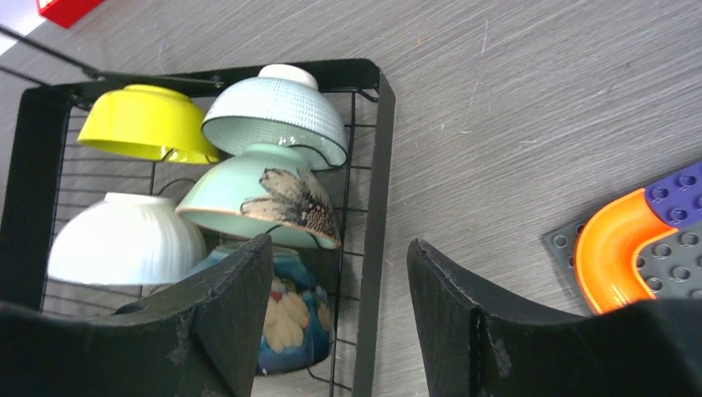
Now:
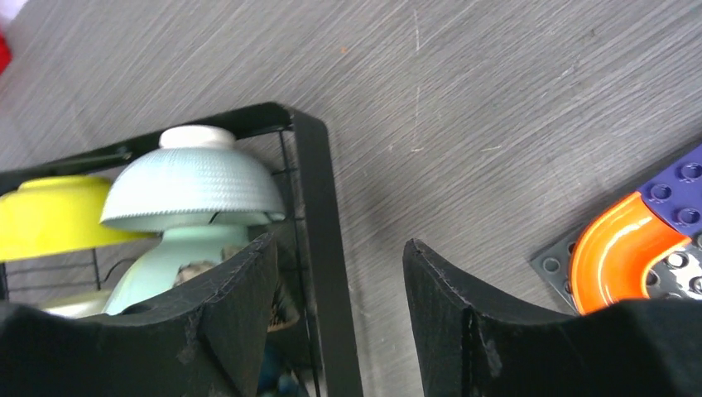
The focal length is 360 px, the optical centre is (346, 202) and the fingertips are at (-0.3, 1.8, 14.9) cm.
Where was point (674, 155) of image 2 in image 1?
[675, 169]
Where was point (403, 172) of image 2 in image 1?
[449, 148]
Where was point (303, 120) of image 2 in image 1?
[385, 83]
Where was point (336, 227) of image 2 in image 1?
[387, 181]
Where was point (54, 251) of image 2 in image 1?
[151, 142]
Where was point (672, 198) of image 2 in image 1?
[668, 199]
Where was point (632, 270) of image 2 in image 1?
[625, 252]
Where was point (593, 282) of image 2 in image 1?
[593, 257]
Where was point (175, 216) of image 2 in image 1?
[263, 133]
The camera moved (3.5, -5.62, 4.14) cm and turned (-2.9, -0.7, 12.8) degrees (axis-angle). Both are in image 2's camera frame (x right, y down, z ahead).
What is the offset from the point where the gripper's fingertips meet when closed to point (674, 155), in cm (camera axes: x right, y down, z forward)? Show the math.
In image 1: (675, 169)
Lens distortion: small
Corrected for the turn = (675, 169) rotated by (2.9, 0.7, -12.8) degrees = (669, 76)
Shift in y = 76 - 155 = -79 px
Pixels from centre = 76 - 202 = -126 px
Depth = (focal length * move down - pixels from centre * move ahead) / shift = (360 * (-5.62) - (-126) * 4.14) / (-79) = (-2023.2 - (-521.64)) / (-79) = -1501.56 / (-79) = 19.0 cm
Right of the camera ≈ 17.6 cm
Down from the camera ≈ -2.6 cm
Offset = (right, down, depth) - fingertips = (17.6, -2.6, 19.0) - (-0.3, 1.8, 14.9) = (17.9, -4.4, 4.1) cm
Between the fingers? no
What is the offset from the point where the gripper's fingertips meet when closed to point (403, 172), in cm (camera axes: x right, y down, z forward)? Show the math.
In image 1: (449, 148)
Lens distortion: small
Corrected for the turn = (449, 148) rotated by (2.9, 0.7, -12.8) degrees = (438, 107)
Shift in y = 107 - 172 = -65 px
Pixels from centre = 107 - 202 = -95 px
Depth = (focal length * move down - pixels from centre * move ahead) / shift = (360 * (-5.62) - (-95) * 4.14) / (-65) = (-2023.2 - (-393.3)) / (-65) = -1629.9 / (-65) = 25.1 cm
Right of the camera = (x - centre x) * depth / focal length = (403 - 346) * 25.1 / 360 = 4.0 cm
Down from the camera = (y - centre y) * depth / focal length = (172 - 202) * 25.1 / 360 = -2.1 cm
Offset = (right, down, depth) - fingertips = (4.0, -2.1, 25.1) - (-0.3, 1.8, 14.9) = (4.3, -3.9, 10.2) cm
Between the fingers? no
